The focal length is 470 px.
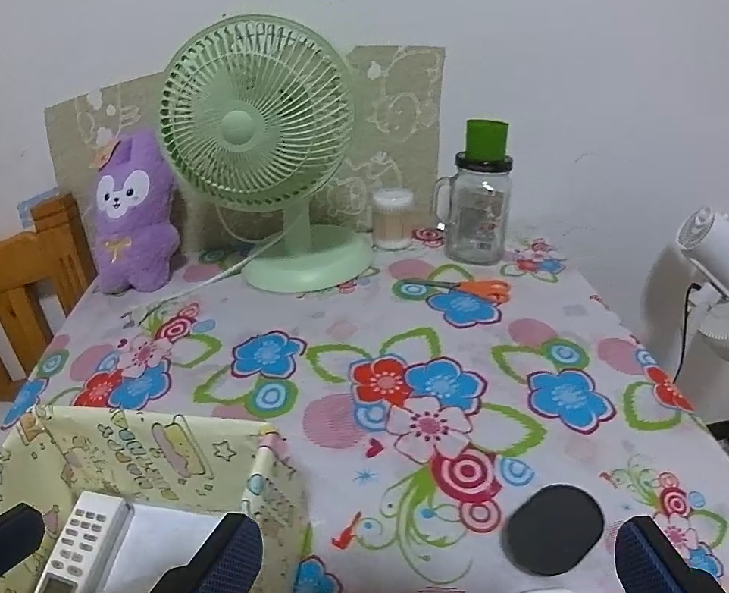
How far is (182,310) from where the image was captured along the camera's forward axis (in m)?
0.542

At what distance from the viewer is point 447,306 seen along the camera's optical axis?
507mm

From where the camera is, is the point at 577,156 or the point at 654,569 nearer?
the point at 654,569

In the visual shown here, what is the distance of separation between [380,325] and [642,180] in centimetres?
55.3

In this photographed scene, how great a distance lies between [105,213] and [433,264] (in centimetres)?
45.0

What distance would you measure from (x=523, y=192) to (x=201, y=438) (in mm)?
618

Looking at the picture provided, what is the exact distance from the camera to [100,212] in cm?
56.6

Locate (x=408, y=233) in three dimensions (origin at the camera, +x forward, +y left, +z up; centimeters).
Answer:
(64.5, -6.0, 8.8)

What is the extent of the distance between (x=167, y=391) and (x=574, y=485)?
1.197ft

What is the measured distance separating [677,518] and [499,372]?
205mm

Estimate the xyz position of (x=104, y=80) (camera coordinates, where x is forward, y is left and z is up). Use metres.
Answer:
(0.552, 0.383, 0.331)

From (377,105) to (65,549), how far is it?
24.38 inches

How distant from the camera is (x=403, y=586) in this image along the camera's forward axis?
0.779ft

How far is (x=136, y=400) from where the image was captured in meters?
0.405

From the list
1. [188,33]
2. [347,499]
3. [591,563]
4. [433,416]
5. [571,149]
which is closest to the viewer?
[591,563]

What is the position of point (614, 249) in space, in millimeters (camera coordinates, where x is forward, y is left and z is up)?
(758, -444, 102)

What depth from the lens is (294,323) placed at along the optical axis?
0.498m

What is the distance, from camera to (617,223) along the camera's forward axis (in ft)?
2.401

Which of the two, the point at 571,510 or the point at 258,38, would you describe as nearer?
the point at 571,510

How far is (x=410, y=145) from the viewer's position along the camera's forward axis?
0.657 meters

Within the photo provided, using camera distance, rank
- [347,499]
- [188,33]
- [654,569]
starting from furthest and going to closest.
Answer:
[188,33]
[347,499]
[654,569]

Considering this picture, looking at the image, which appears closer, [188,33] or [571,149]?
[188,33]

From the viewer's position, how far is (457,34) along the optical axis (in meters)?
0.574
